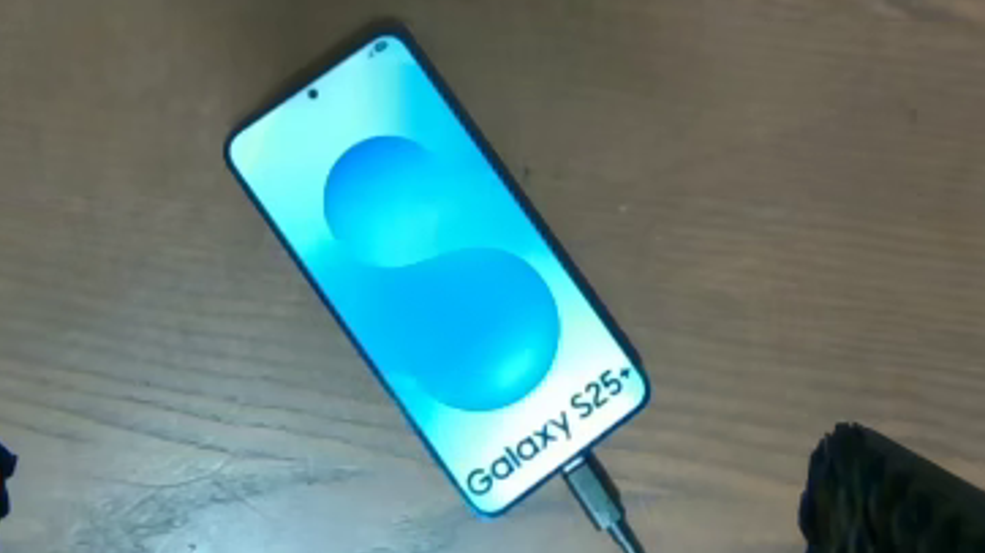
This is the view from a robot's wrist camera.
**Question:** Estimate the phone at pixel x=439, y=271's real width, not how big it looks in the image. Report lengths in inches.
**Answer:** 3.0 inches

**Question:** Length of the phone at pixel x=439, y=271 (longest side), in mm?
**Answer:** 161 millimetres

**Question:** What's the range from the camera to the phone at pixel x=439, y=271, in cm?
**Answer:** 29.9 centimetres

